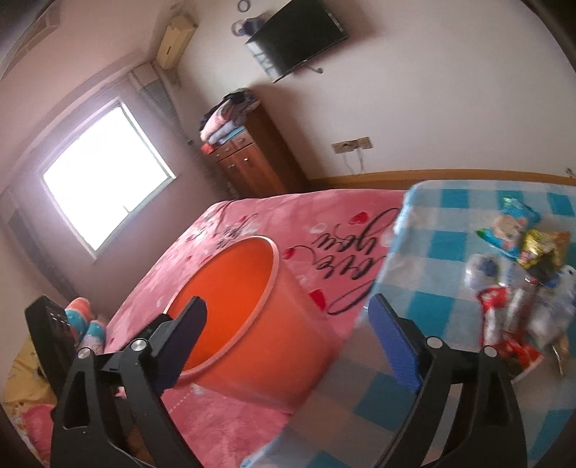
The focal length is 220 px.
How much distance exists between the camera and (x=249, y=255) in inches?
12.57

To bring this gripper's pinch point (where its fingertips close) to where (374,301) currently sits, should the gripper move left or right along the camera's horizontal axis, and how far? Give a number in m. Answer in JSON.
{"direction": "right", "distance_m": 0.044}

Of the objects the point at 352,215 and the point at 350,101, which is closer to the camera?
the point at 352,215

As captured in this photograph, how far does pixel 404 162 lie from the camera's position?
53.26 inches

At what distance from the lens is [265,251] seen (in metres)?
0.291

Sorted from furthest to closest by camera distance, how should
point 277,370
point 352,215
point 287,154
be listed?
point 287,154
point 352,215
point 277,370

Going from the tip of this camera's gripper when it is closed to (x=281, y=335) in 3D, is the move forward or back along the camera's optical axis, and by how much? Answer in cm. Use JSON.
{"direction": "forward", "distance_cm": 6.7}

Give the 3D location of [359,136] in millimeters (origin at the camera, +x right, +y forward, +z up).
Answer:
(503, 1445, 738)

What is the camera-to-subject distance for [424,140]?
1.124 m

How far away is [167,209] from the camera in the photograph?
2333 millimetres

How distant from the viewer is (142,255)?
2175mm

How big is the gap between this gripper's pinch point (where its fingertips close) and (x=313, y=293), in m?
0.378

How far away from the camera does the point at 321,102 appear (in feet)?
4.592

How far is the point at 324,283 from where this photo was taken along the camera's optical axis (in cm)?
49.6

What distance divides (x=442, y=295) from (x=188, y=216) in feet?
8.900

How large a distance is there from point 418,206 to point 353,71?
1228 millimetres

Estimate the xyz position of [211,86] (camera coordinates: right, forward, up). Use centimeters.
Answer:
(-83.9, 186.9, 162.5)

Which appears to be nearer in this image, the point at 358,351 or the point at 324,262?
the point at 358,351

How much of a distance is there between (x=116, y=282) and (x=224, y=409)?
248.7cm

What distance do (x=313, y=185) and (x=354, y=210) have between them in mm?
1612

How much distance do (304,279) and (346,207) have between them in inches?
10.35

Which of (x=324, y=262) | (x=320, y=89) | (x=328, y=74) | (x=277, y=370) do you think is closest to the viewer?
(x=277, y=370)

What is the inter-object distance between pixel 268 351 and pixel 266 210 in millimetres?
801

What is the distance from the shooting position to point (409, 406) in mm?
151

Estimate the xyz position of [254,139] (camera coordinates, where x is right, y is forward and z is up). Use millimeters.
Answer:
(-305, 1750, 844)

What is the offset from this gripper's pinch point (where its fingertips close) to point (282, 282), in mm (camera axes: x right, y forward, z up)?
(-9, 78, -6)

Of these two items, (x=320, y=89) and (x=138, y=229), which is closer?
(x=320, y=89)
